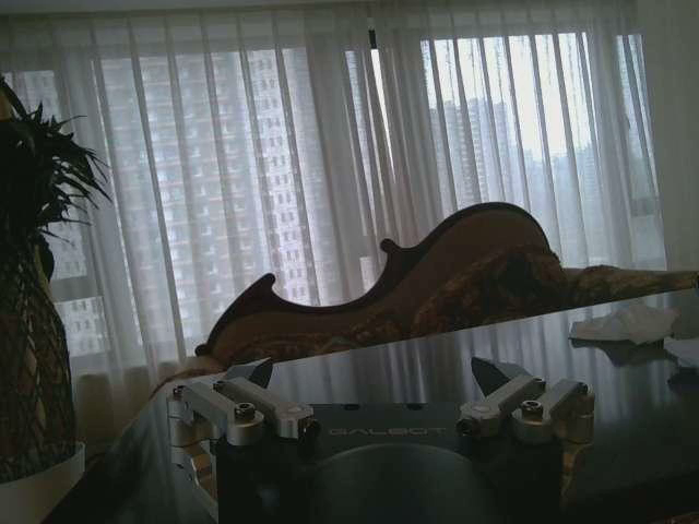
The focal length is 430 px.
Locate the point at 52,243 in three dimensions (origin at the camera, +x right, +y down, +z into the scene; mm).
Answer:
(-1576, -120, 2259)

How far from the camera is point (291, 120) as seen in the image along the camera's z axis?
2.427 metres

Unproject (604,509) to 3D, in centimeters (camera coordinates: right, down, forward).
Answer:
(14.0, 13.4, 23.4)

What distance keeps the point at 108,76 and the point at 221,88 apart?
581 mm

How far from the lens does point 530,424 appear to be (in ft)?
0.491

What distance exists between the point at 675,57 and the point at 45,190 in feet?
9.464

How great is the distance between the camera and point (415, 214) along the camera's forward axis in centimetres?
258.5

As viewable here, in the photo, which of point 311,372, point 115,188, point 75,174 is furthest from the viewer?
point 115,188

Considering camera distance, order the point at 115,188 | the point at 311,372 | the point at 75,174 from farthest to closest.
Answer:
the point at 115,188 → the point at 75,174 → the point at 311,372

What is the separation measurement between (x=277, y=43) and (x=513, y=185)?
5.399 ft

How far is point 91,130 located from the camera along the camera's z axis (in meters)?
2.267

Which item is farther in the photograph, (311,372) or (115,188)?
(115,188)

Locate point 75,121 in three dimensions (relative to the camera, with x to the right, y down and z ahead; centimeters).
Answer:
(-144.6, -76.4, 224.5)

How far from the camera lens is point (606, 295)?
1.540m

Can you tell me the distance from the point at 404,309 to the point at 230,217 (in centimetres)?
115.1

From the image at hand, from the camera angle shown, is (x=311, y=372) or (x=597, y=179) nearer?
(x=311, y=372)

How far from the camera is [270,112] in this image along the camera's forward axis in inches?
94.80

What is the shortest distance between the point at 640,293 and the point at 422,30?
2004mm

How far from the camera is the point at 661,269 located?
286.6 centimetres

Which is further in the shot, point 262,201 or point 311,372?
point 262,201

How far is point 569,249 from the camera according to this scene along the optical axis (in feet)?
9.018

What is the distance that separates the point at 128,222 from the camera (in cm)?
229.5

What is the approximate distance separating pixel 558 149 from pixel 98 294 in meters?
2.874
